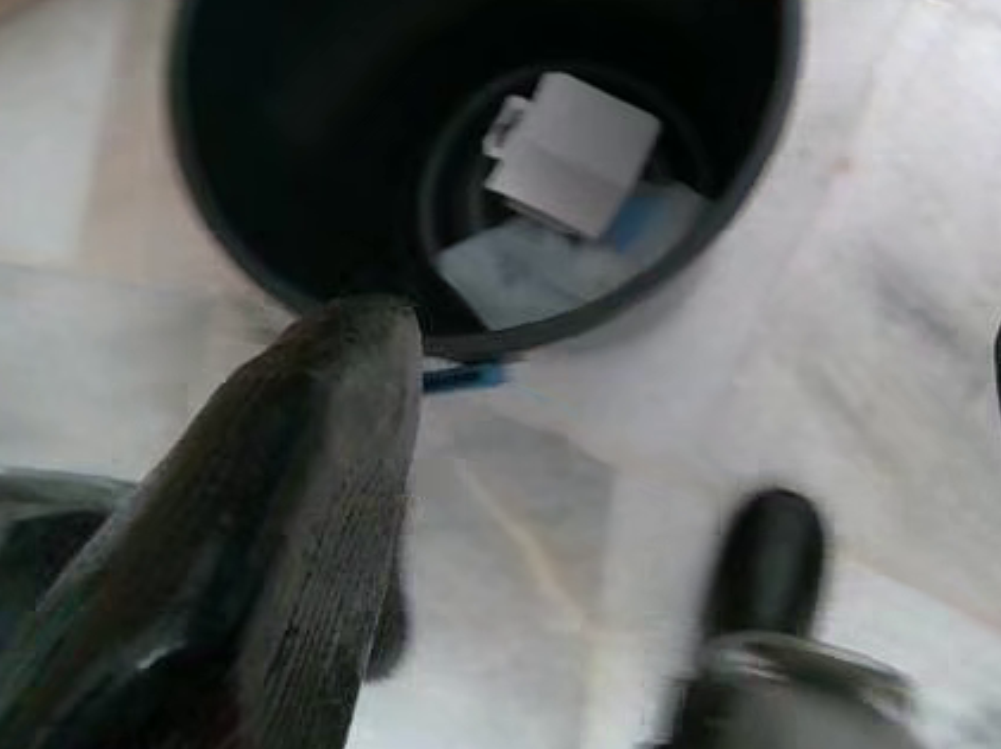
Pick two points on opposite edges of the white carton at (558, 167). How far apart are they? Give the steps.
Real size: about 10.2 cm
Edges: (535, 217), (597, 89)
Size in the image = sqrt((597 - 535)^2 + (217 - 89)^2) = 142 px
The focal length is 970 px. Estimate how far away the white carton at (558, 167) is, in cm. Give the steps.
Depth = focal length * real size / size in the image = 970 * 10.2 / 142 = 69.7 cm
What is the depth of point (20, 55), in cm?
81.4
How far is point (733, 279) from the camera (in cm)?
66.1
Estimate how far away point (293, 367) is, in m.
0.076
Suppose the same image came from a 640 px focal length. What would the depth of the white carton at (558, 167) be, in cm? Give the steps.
Depth = focal length * real size / size in the image = 640 * 10.2 / 142 = 46.0 cm
